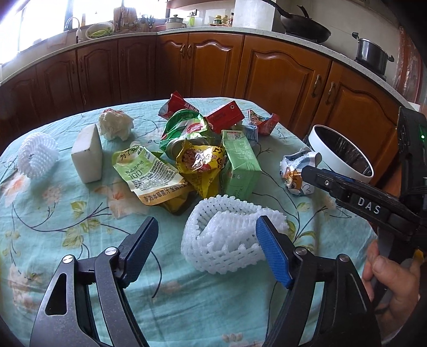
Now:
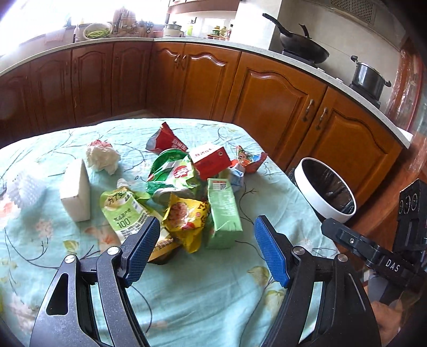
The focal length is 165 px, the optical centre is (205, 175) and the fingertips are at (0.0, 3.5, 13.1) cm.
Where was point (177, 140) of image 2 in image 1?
[189, 105]
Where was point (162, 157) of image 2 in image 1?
[175, 118]
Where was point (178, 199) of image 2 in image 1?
[192, 146]
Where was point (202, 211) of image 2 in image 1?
[218, 153]
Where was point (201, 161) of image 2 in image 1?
[213, 114]
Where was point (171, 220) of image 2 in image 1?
[185, 162]
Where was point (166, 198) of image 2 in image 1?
[179, 146]
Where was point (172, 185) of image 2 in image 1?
[185, 138]
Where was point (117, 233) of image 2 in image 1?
[128, 183]
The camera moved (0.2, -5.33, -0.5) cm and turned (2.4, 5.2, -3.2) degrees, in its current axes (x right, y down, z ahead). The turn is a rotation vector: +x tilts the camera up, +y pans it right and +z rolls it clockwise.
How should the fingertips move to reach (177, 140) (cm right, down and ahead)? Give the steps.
Match in image 1: (189, 105)
Lens distortion: too large to triangulate
Estimated depth ≈ 26.3 cm
Right of the camera = (x - centre x) × depth / focal length = (177 - 205) × 26.3 / 165 = -4.5 cm
Down from the camera = (y - centre y) × depth / focal length = (140 - 175) × 26.3 / 165 = -5.6 cm
Offset = (right, down, depth) - fingertips = (-4.5, -5.6, 26.3) - (0.0, 3.5, 13.1) = (-4.5, -9.1, 13.2) cm
If I closed now, would that point be between the fingertips? no
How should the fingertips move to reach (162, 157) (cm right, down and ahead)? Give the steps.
Match in image 1: (175, 118)
Lens distortion: too large to triangulate
Estimated depth ≈ 23.9 cm
Right of the camera ≈ -6.4 cm
Down from the camera ≈ -2.7 cm
Offset = (right, down, depth) - fingertips = (-6.4, -2.7, 23.9) - (0.0, 3.5, 13.1) = (-6.4, -6.2, 10.8) cm
If I closed now, would that point be between the fingertips? no
